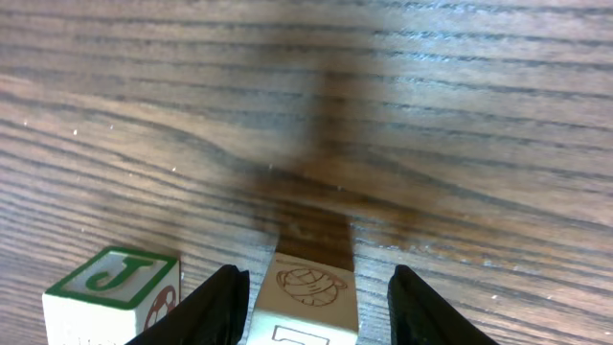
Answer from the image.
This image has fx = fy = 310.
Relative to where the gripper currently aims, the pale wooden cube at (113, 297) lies 60 mm to the left and 5 mm down.
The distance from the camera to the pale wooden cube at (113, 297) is 97 mm.
